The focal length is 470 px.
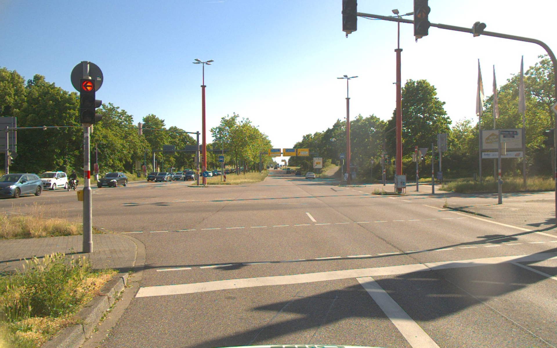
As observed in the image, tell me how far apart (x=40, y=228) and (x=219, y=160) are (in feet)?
133

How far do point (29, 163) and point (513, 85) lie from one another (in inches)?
2297

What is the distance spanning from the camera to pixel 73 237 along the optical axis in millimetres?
11014

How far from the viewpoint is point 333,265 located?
7679 mm

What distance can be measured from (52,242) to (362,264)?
6694 millimetres

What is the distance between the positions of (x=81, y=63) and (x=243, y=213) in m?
9.08

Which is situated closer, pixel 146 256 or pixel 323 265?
pixel 323 265

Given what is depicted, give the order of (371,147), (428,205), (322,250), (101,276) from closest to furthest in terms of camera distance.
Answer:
(101,276), (322,250), (428,205), (371,147)

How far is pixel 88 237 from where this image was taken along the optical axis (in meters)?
11.1

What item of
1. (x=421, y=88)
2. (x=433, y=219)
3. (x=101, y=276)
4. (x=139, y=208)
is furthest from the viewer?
(x=421, y=88)

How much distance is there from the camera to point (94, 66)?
9.08 m

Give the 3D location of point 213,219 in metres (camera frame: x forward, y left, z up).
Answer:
(14.88, 2.19, -1.47)

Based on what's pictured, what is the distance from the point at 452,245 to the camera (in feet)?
32.9

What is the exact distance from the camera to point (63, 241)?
10507 mm

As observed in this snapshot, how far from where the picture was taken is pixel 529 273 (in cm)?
718

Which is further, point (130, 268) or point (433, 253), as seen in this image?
point (433, 253)

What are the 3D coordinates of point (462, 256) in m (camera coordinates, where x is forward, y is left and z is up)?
(8.73, -3.35, -1.51)

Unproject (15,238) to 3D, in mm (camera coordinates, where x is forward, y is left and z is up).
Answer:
(11042, 6306, -1506)

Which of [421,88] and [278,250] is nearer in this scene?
[278,250]

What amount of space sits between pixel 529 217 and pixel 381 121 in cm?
5978

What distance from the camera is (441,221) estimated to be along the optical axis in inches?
587

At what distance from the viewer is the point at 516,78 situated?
4166 centimetres

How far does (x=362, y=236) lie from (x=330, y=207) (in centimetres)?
865
